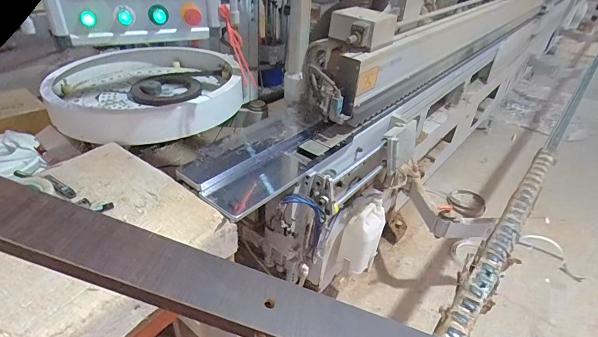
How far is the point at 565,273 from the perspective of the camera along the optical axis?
7.221 ft

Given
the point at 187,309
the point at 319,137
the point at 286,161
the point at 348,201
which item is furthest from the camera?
the point at 348,201

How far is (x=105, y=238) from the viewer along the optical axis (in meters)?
0.36

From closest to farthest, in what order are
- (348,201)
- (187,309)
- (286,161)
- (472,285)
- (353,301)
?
(187,309) → (472,285) → (286,161) → (348,201) → (353,301)

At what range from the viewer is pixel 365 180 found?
132.9 centimetres

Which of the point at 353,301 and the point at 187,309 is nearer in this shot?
the point at 187,309

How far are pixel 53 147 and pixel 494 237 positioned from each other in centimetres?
125.2

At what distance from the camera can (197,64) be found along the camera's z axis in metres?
1.47

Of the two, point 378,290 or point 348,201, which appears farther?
point 378,290

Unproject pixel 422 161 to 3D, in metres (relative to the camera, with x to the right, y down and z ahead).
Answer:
(0.838, -0.048, 2.453)

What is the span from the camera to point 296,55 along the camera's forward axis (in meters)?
1.20

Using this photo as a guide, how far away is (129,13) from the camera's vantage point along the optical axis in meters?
0.78

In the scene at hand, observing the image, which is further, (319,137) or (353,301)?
(353,301)

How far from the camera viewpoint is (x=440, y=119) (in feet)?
8.04

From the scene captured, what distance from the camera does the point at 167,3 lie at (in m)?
0.79

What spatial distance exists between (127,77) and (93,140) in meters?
0.48

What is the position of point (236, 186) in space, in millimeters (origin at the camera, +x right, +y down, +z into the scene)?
(-218, 63, 1255)

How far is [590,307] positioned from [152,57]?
8.475 ft

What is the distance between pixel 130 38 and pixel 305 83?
0.57 meters

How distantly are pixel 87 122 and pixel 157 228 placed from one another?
17.64 inches

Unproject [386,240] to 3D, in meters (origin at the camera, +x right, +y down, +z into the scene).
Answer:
(0.520, 0.427, 2.162)

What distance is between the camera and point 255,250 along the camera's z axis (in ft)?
5.69

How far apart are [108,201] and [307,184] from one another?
503 mm
